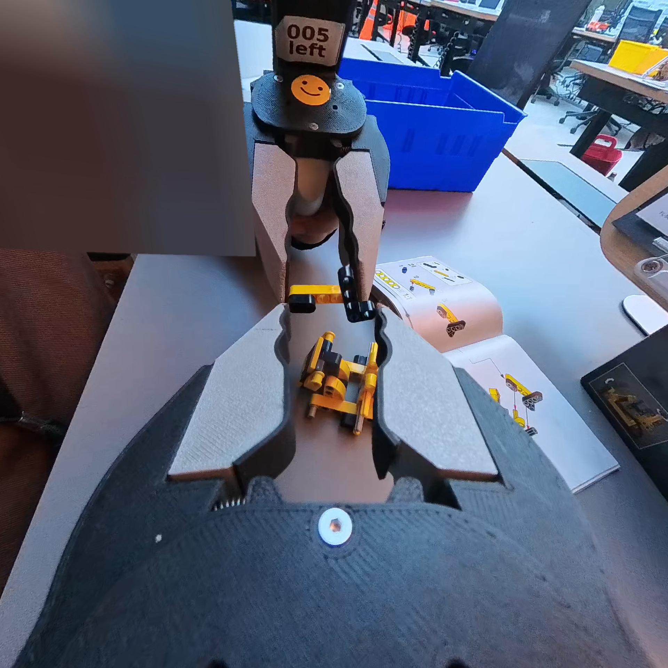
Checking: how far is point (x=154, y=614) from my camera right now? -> about 0.040 m
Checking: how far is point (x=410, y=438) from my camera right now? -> about 0.070 m
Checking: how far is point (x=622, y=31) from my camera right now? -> about 2.895 m
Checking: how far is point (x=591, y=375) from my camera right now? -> about 0.228 m
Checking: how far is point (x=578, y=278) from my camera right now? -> about 0.328 m
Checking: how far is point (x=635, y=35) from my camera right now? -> about 2.825 m
